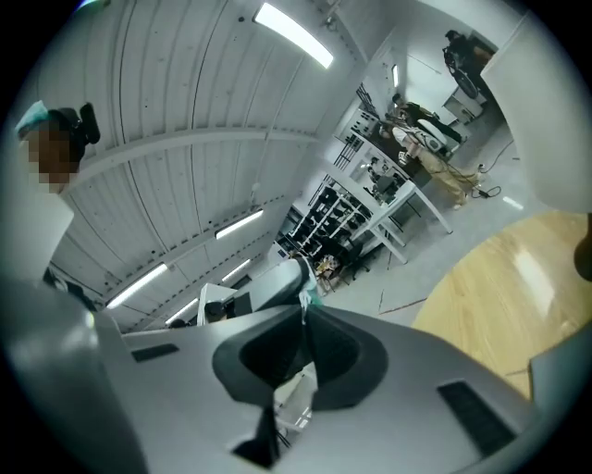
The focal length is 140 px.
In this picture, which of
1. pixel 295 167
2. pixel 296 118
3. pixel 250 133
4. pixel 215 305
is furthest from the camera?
pixel 295 167

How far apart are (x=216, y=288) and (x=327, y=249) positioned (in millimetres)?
3173

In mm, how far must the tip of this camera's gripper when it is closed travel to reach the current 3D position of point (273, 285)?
21

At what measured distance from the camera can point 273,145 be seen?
2.37 metres

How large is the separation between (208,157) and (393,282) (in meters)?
3.10

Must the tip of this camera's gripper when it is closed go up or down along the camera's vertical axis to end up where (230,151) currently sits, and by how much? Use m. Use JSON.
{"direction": "up", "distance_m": 1.324}

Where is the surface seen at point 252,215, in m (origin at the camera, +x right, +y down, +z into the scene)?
(-1.046, -0.444, 2.932)

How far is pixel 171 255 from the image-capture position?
204.7 cm

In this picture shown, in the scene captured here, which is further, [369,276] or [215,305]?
[369,276]

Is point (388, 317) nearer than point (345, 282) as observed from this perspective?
Yes

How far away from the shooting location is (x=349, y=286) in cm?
288.7

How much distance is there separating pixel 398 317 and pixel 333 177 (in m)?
3.03

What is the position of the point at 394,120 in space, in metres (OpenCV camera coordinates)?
(3.751, -4.616, 4.033)

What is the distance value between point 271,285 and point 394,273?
230.0 cm

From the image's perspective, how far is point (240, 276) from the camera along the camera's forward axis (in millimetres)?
4623

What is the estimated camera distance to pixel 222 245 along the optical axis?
3506 mm

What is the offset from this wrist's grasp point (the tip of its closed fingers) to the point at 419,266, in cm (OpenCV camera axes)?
(150.4, 33.3, 133.2)

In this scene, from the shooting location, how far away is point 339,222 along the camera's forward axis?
3.23 meters

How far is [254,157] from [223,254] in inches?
115.60

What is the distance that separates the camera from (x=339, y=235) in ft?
11.10

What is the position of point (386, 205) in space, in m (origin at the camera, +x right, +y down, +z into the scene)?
(1.165, -0.407, 1.724)

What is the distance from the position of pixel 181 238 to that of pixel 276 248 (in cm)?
332.8

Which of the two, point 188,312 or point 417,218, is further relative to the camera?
point 188,312

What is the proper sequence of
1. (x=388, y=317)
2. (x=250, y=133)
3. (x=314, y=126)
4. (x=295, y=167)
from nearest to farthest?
1. (x=388, y=317)
2. (x=250, y=133)
3. (x=314, y=126)
4. (x=295, y=167)

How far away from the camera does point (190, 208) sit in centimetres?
191.4

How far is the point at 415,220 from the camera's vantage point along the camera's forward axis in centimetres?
228.2

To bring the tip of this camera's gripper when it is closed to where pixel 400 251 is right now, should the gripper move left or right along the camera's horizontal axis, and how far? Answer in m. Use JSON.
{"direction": "right", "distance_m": 1.719}
